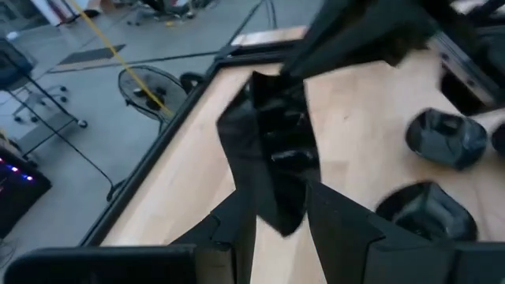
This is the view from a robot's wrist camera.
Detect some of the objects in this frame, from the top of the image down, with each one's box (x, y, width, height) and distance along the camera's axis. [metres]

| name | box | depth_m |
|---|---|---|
| metal rolling cart | [0, 39, 88, 119] | 2.392 |
| dark floor mat | [49, 44, 76, 29] | 4.277 |

